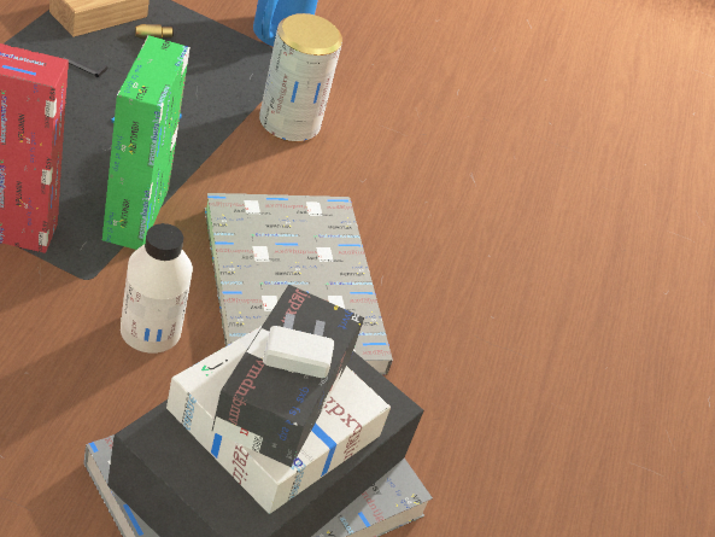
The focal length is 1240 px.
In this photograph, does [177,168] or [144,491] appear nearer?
[144,491]

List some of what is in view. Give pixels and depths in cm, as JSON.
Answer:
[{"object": "box", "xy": [144, 141], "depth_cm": 106.4}, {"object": "plug", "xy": [153, 30], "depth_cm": 136.8}, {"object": "block", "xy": [98, 4], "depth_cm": 134.6}, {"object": "bottle", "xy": [156, 291], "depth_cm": 102.1}]

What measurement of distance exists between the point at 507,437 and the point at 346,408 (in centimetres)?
23.6

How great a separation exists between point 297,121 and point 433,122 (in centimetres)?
17.9

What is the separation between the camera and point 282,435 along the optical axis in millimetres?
845

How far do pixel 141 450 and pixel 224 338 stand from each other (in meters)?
0.224

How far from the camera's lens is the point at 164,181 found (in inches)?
46.32

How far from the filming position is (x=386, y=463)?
0.989m

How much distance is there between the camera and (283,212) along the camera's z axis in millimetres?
1202

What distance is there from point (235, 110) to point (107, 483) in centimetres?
51.0

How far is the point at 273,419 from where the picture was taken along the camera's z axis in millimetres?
838

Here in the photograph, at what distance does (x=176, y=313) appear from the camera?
105.2 cm

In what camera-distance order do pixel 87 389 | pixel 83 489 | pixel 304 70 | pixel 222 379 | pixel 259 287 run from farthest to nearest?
pixel 304 70 > pixel 259 287 > pixel 87 389 > pixel 83 489 > pixel 222 379

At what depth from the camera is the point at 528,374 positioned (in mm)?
1154

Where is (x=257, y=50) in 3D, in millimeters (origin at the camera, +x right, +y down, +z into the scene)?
(-113, -247, 1408)

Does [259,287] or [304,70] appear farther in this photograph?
[304,70]

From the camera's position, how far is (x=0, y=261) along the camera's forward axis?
1.111m

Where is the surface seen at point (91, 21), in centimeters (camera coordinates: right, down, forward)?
(-28.8, -26.7, 135.1)
